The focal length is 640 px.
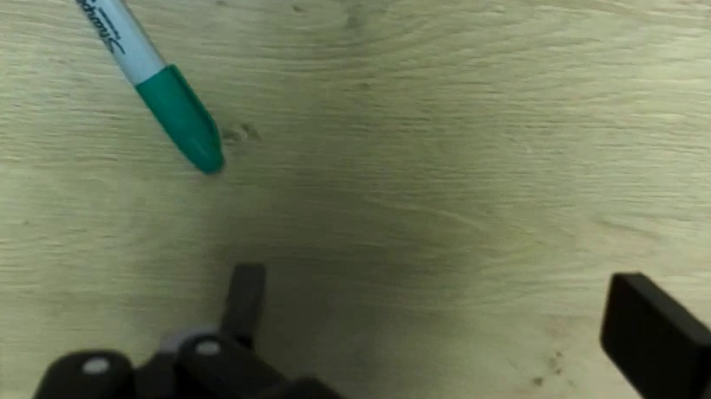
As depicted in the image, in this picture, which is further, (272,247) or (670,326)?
(272,247)

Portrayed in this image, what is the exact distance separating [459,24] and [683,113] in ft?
0.466

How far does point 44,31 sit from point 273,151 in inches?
4.66

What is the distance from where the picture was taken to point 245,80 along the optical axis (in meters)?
0.308

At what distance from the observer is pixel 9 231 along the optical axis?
306 millimetres

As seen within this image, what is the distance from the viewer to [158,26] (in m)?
0.290

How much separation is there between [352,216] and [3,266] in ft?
0.599

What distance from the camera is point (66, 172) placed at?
0.303 metres

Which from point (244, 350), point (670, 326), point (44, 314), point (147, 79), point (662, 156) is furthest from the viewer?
point (662, 156)

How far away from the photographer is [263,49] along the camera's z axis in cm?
30.5

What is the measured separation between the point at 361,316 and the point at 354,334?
13mm

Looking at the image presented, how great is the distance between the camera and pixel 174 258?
1.082 ft

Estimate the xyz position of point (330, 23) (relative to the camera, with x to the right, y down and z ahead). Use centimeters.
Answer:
(-1.2, -8.4, 30.8)

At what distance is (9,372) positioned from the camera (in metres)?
0.330

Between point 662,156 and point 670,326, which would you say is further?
point 662,156

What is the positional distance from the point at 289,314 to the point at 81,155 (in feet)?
0.462

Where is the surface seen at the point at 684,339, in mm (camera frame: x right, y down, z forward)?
(65, 28, 131)

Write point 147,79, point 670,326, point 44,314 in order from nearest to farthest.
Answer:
point 670,326 → point 147,79 → point 44,314

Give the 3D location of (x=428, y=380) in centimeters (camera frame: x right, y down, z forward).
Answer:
(4.5, 11.3, 39.4)

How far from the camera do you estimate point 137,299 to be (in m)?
0.333

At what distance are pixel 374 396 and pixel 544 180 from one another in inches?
6.44

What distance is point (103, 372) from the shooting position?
102 millimetres

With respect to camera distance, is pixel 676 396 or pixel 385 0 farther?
pixel 385 0
